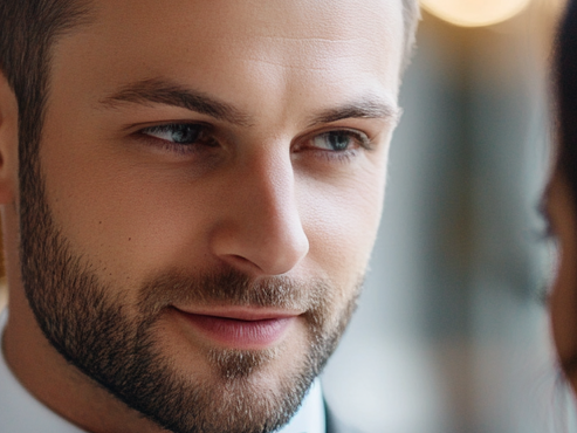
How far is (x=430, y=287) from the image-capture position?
5.87 m

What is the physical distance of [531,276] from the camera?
4920 mm

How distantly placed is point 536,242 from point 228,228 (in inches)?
16.9

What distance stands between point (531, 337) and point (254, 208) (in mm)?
4472

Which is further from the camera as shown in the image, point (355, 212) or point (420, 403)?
point (420, 403)

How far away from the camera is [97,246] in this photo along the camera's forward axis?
154 centimetres

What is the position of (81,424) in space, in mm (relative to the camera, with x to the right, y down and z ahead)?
(-243, 245, 1579)

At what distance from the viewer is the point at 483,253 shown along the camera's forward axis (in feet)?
19.4

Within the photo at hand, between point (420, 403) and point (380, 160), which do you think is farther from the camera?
point (420, 403)

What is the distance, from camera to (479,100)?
19.3 ft

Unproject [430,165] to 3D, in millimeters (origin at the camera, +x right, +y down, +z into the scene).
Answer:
(627, -226, 5871)

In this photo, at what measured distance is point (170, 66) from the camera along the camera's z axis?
149 centimetres

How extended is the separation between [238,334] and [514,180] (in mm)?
4506

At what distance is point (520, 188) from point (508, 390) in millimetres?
899

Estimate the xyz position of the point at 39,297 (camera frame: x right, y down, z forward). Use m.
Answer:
(-0.29, 0.10, 1.59)

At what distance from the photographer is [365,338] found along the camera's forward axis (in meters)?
5.71

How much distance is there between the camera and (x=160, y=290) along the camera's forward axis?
1.52 meters

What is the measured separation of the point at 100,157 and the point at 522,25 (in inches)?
165

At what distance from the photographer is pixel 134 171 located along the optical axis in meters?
1.53

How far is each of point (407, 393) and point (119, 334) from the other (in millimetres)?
4348
